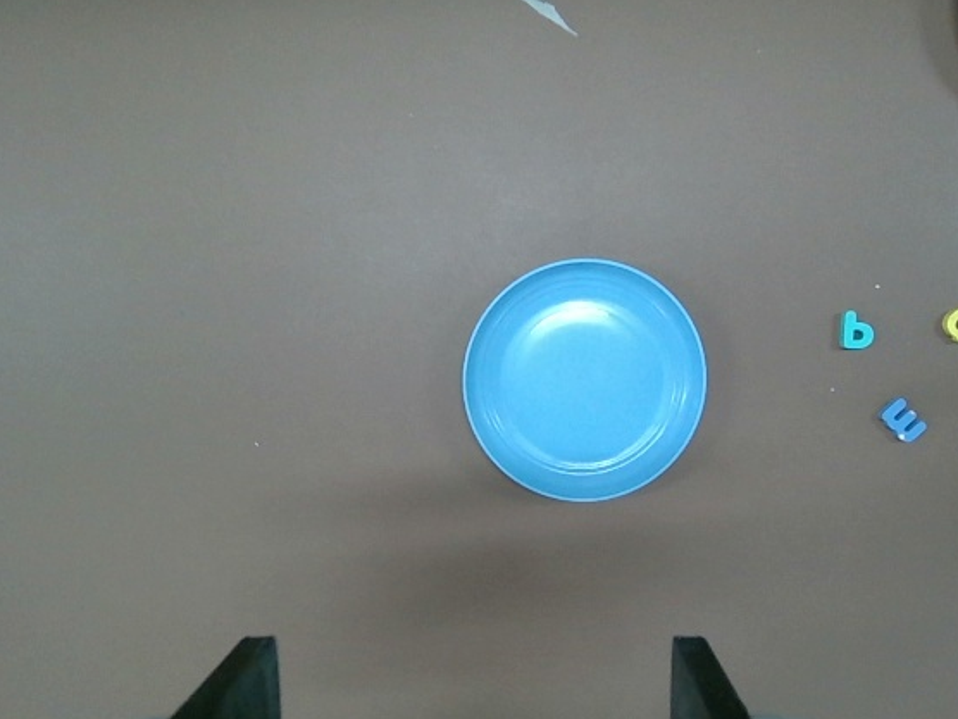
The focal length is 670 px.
Measure the width of the blue plate from the image. In centimeters, please.
Answer:
19.8 cm.
